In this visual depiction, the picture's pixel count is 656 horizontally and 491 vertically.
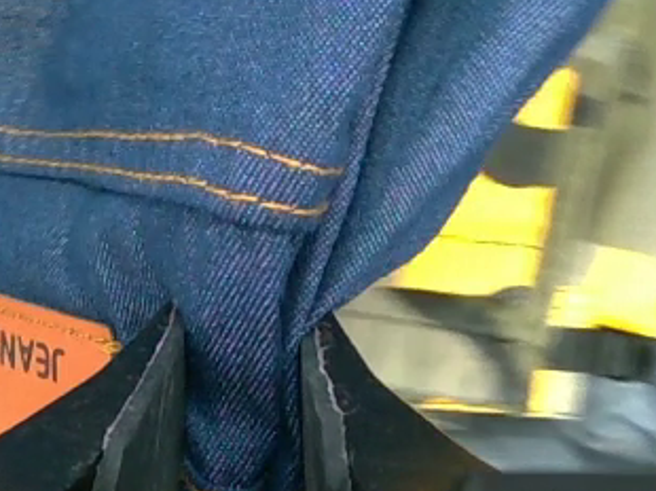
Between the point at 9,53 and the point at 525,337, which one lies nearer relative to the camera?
the point at 9,53

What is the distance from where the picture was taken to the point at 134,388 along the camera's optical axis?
0.336 ft

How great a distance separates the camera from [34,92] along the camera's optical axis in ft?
0.561

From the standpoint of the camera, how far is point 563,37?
0.443ft

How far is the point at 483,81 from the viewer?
0.136 meters

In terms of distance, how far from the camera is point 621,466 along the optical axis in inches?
12.59

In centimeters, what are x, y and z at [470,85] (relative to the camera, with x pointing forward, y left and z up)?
(13.6, -2.3, 2.6)

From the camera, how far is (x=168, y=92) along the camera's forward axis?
0.487 feet

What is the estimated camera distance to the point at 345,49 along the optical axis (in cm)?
13.3

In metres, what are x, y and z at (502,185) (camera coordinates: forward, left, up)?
(0.279, -0.058, 0.020)

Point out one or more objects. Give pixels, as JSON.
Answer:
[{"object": "camouflage garment", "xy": [557, 242]}]

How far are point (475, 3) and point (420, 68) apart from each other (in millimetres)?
14

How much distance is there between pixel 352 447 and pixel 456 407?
0.212 m

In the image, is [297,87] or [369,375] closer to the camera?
[369,375]

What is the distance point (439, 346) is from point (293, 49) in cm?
17.1

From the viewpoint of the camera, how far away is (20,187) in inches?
6.64

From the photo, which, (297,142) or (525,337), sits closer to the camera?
(297,142)

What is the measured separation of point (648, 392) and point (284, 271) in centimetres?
24.7
